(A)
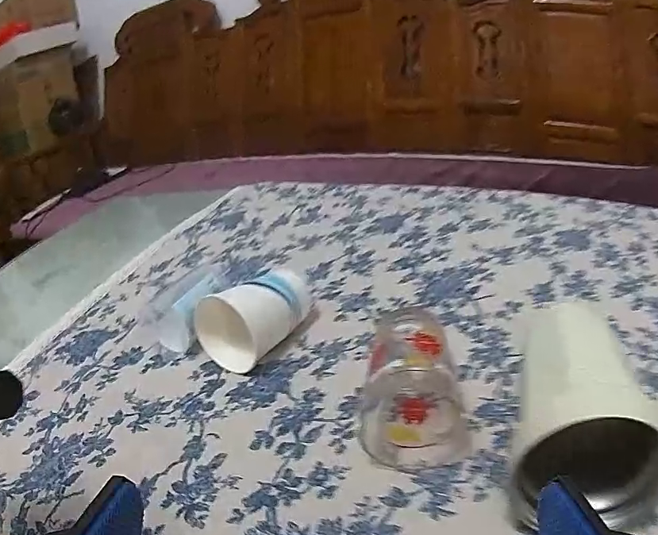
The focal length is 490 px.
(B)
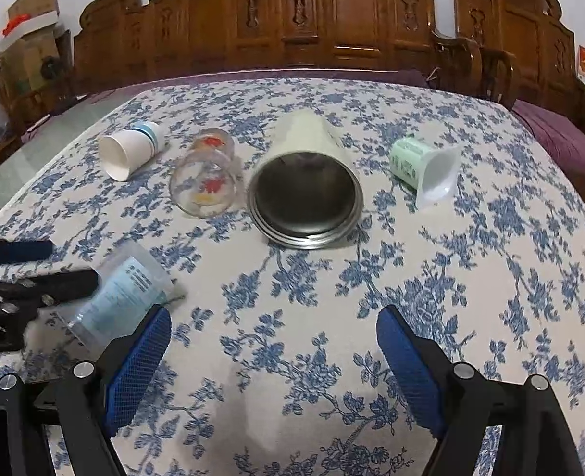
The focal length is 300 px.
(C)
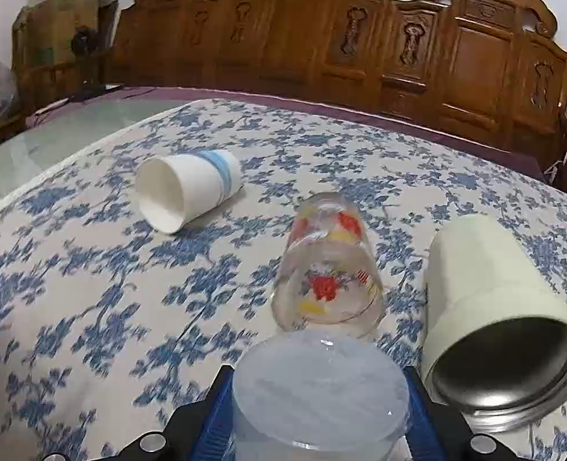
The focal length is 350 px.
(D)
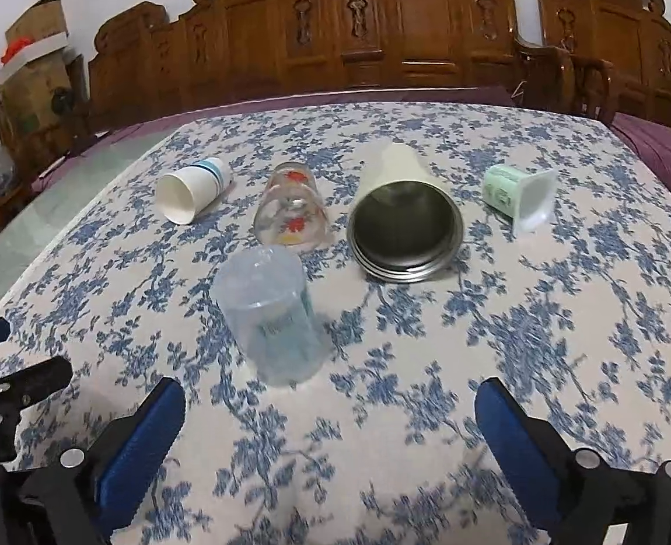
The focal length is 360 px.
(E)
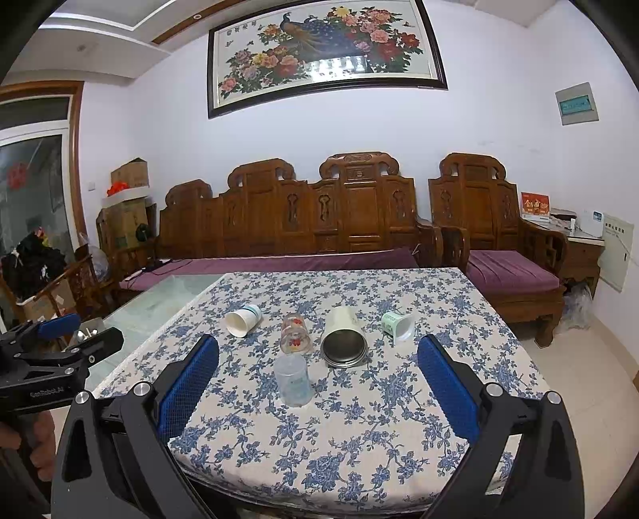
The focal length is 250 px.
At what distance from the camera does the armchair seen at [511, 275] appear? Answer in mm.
907
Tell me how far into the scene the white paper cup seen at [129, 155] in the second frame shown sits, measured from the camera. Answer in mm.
335
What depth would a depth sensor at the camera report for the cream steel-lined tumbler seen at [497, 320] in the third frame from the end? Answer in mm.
121
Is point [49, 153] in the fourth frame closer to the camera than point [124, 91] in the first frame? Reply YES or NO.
YES.
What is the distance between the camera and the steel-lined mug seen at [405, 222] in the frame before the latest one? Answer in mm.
304
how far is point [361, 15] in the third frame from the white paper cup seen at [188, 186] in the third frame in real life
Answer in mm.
1211
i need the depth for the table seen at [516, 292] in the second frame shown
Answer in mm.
205
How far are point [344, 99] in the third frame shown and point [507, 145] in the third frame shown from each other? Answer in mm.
611
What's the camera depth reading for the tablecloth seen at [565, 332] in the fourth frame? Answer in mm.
234
